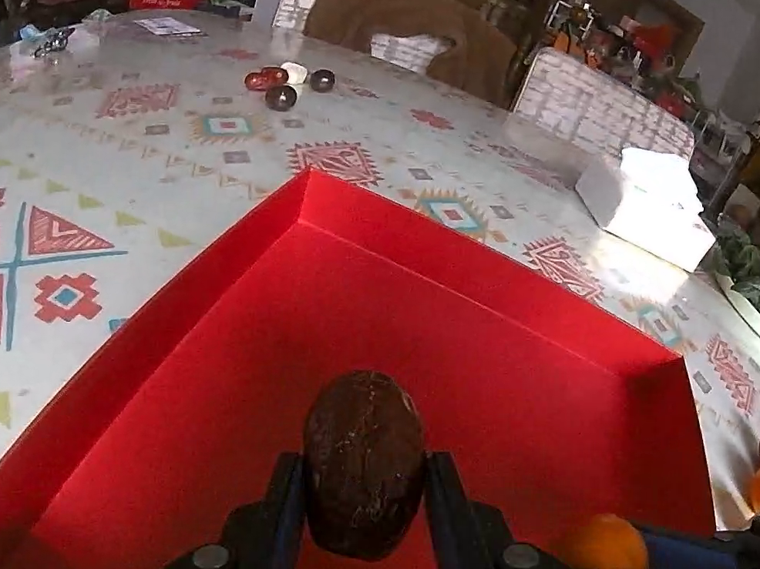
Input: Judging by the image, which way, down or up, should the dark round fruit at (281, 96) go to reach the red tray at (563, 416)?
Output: down
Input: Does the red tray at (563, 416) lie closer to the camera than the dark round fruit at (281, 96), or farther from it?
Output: closer
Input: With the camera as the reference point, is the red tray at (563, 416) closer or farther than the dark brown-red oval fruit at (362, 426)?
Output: farther
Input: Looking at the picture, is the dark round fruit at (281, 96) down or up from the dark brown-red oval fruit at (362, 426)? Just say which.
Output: up
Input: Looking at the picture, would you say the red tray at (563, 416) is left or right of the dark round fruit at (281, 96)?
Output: right
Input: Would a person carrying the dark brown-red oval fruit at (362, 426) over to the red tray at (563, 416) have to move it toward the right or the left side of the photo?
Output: right
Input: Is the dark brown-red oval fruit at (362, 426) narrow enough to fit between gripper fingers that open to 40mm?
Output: yes
